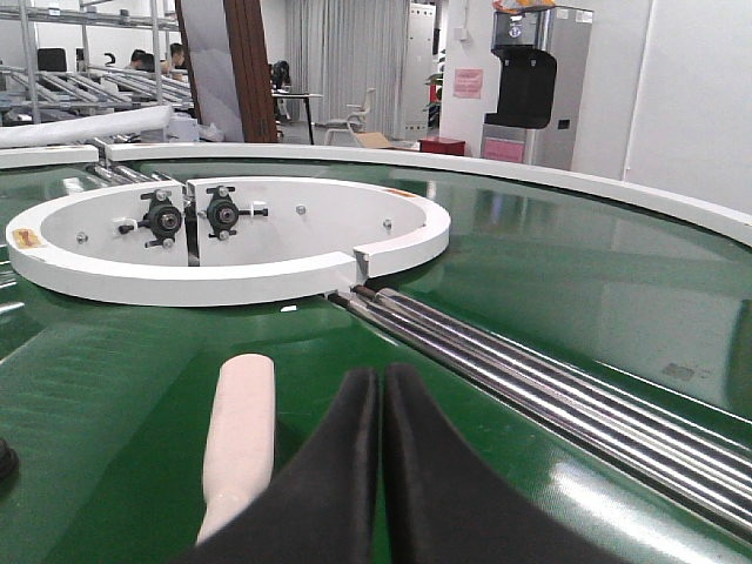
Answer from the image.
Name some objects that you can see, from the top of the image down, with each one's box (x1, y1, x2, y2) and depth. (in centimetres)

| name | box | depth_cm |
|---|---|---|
| white rolled sheet | [0, 106, 174, 148] | 189.7 |
| black metal valve | [206, 186, 246, 240] | 112.3 |
| black metal valve | [120, 189, 183, 248] | 104.0 |
| black round object | [207, 199, 240, 230] | 112.4 |
| black round object | [147, 203, 182, 240] | 104.4 |
| metal rail | [334, 288, 752, 539] | 40.2 |
| beige oblong object | [196, 354, 275, 543] | 30.9 |
| black round object | [0, 438, 19, 482] | 37.6 |

